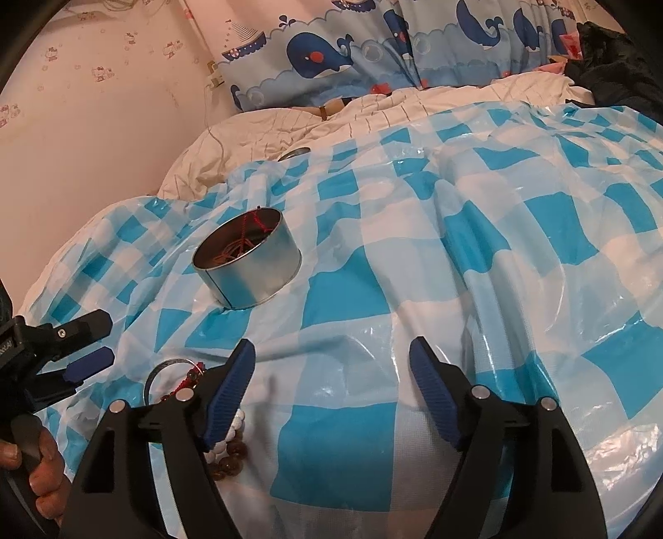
Q1. From this vantage point, how far off is the point at <307, 427>? A rough figure will do. Say it as you would aloud.
A1. Eleven centimetres.

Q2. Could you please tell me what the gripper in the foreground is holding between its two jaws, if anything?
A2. Nothing, the jaws are empty.

Q3. How far does the camera sit from the round metal tin at <248, 264>? A rough figure will do. Say it as you would aloud.
A3. Twenty centimetres.

Q4. farther from camera: the point at <520, 328> or the point at <284, 355>?
A4. The point at <284, 355>.

Q5. dist the round metal tin at <248, 264> to the point at <284, 355>? A rough figure will do. Say it as you would aloud.
A5. Eight centimetres.

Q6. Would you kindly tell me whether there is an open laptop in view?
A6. No, there is no open laptop in view.

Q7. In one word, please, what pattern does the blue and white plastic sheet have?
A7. Checked

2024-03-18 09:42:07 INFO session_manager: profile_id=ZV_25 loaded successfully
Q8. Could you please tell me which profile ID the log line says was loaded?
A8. The profile ID that was loaded is ZV_25.

